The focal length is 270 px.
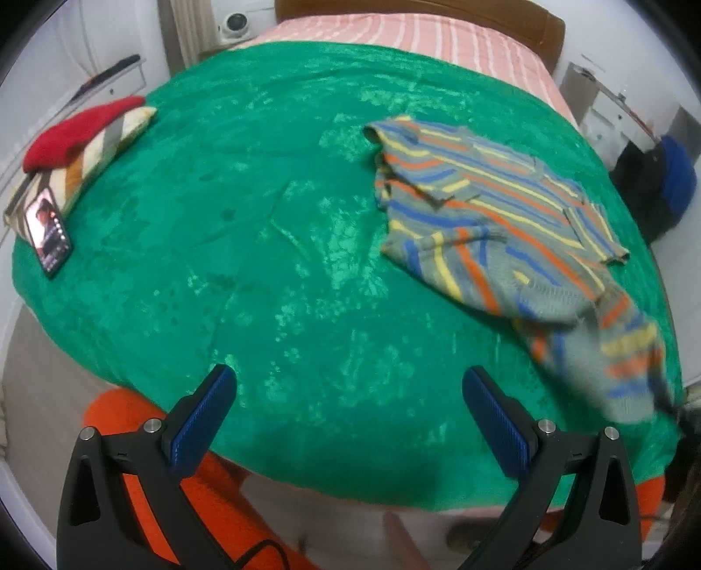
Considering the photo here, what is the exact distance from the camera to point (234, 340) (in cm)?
21.3

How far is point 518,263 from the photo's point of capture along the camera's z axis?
0.24 meters

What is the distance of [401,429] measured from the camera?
188 mm

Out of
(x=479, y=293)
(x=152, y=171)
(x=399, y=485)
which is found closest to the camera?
(x=399, y=485)

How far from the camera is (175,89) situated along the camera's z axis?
490 mm

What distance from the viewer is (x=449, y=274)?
0.23 m

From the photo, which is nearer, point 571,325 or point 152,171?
point 571,325

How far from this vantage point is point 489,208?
0.30m

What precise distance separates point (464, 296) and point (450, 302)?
0.02 meters

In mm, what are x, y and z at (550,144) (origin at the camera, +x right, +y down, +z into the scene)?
(498, -358, 449)

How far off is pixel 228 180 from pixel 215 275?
0.14 meters

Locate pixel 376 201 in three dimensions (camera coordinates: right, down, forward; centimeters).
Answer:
(3.2, -9.9, 28.7)

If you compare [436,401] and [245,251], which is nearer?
[436,401]

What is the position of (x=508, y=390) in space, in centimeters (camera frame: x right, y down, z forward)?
(14.4, 9.0, 20.1)

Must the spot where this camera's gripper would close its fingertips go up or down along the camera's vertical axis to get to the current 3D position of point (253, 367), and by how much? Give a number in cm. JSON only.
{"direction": "down", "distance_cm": 2.7}

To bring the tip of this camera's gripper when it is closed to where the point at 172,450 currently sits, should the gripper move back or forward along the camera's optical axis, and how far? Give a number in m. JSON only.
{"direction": "back", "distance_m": 0.074}

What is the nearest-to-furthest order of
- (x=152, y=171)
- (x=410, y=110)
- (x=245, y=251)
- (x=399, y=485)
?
1. (x=399, y=485)
2. (x=245, y=251)
3. (x=152, y=171)
4. (x=410, y=110)

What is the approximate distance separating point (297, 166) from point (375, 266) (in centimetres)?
17.5

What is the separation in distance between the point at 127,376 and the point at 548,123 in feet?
3.52

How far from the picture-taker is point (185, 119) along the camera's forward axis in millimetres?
387

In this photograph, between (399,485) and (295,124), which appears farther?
(295,124)

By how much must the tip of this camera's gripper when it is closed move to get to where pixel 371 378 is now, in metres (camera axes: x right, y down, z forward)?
(0.019, 0.033, 0.074)

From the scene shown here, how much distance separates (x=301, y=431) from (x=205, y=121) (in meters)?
0.51

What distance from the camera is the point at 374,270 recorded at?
0.812 ft

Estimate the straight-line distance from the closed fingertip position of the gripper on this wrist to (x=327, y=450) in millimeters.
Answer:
102

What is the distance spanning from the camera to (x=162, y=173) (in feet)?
1.00

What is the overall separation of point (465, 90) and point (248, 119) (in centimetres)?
59.0
